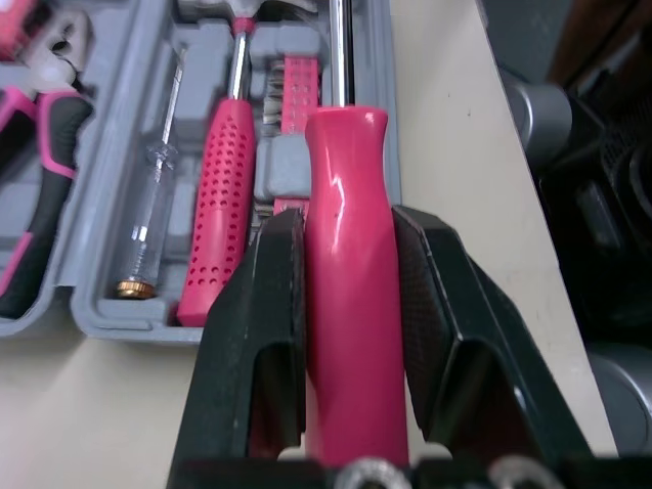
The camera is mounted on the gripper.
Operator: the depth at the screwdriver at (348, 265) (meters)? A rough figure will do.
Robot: about 0.08 meters
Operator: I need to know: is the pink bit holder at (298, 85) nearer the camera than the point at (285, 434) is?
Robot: no
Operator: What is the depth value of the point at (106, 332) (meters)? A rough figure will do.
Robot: about 0.13 meters
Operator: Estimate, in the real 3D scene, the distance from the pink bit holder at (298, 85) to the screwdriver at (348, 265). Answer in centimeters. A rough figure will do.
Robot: about 13 centimeters
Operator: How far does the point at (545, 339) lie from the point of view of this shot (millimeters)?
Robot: about 161 millimeters
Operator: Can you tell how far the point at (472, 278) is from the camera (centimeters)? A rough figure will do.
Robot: about 6 centimeters
